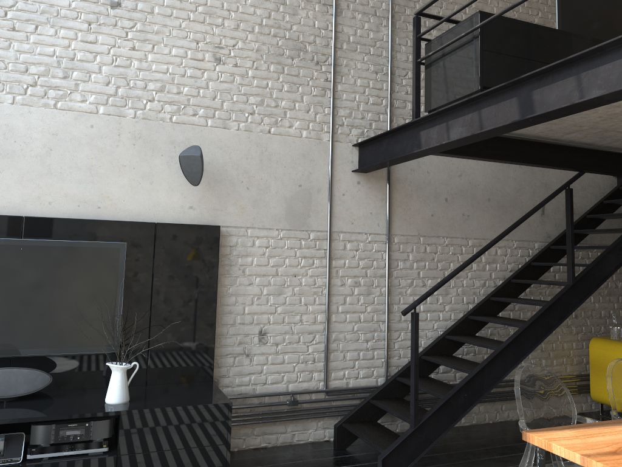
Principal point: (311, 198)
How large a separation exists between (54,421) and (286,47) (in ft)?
10.7

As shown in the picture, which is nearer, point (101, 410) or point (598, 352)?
point (101, 410)

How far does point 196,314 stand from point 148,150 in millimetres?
1295

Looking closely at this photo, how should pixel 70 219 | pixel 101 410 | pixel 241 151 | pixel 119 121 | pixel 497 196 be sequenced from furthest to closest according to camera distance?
pixel 497 196 > pixel 241 151 > pixel 119 121 > pixel 70 219 > pixel 101 410

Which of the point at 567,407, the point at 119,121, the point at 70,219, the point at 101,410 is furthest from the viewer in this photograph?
the point at 119,121

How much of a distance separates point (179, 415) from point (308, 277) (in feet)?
5.12

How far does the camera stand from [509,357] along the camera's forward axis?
4074mm

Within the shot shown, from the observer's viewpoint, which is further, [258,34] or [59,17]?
[258,34]

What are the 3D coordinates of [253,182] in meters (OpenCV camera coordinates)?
(-0.47, -0.13, 4.39)

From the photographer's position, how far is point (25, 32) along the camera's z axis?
386 cm

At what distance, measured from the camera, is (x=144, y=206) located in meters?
4.05

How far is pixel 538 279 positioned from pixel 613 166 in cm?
145

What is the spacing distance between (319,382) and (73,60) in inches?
125

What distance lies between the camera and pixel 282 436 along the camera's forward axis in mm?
4293

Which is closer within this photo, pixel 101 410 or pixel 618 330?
pixel 101 410

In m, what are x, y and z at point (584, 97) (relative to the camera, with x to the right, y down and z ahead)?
(1.31, -0.48, 2.57)

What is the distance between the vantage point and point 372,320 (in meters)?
4.68

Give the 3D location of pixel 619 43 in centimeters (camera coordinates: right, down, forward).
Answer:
(138, -69, 240)

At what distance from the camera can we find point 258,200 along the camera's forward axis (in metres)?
4.39

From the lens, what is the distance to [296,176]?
454 cm

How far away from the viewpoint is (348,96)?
15.7 feet

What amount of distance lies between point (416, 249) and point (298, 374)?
1538 mm

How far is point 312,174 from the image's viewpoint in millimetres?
4594
